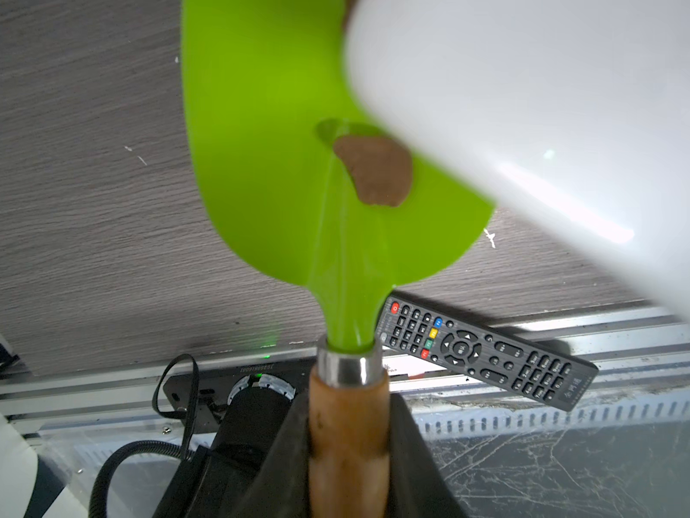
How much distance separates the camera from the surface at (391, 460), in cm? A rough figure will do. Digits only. 7
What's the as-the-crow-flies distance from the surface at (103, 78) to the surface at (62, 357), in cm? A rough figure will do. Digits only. 25
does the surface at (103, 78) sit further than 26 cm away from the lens No.
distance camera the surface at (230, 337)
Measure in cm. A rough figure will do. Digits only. 26
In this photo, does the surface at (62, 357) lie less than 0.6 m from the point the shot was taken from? Yes.
